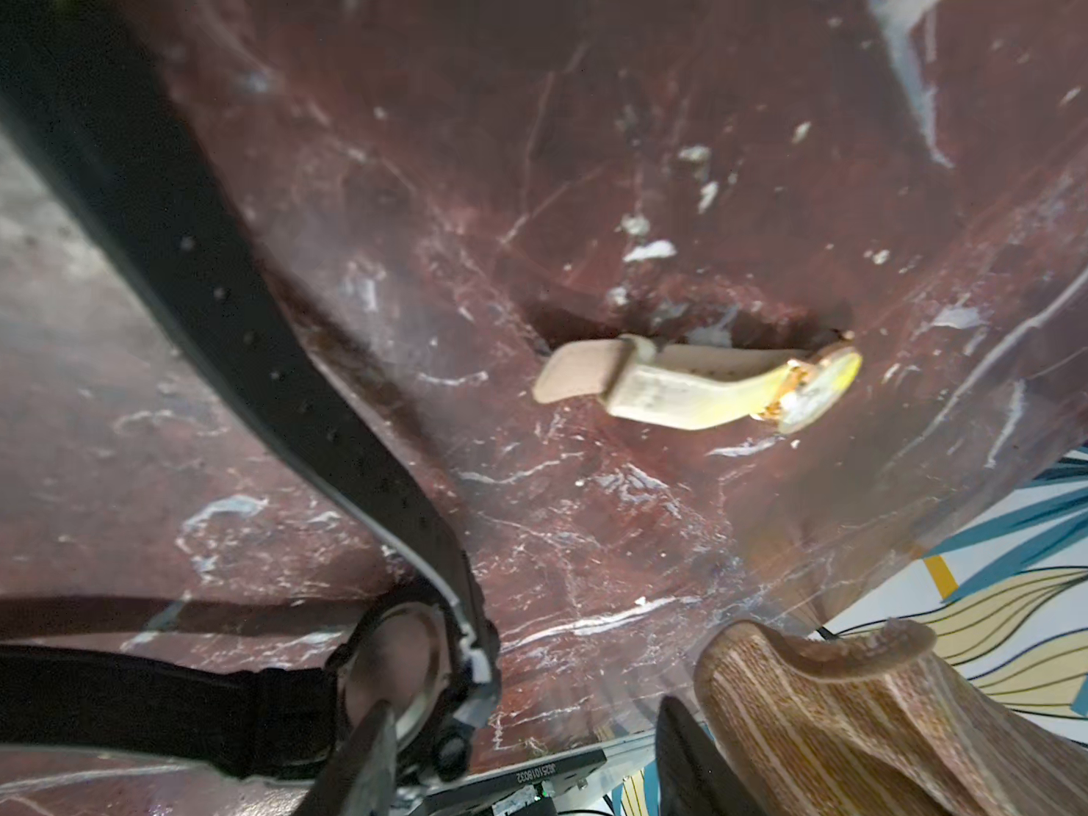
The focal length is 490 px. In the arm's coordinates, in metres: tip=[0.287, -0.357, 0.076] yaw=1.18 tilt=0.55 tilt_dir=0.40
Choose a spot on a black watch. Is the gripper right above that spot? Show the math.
Black watch: at (425, 687)
Going straight down, the gripper lands at: (479, 597)
Offset right in the image ≈ -0.018 m
Offset up in the image ≈ -0.026 m
Image right, in the arm's axes = (cos(yaw), sin(yaw)) = (cos(1.18), sin(1.18)) = (0.381, 0.925)
Image up, in the arm's axes = (-sin(yaw), cos(yaw)) = (-0.925, 0.381)
Move = offset right × image right + offset up × image up = -0.018 × (0.381, 0.925) + (-0.026) × (-0.925, 0.381) = (0.017, -0.027) m
Goal = tip + move = (0.287, -0.357) + (0.017, -0.027) = (0.304, -0.384) m
Distance to move = √(0.017² + (-0.027)²) = 0.032 m
Lined up (within 0.02 m)? 0.032 ≥ 0.02, so no
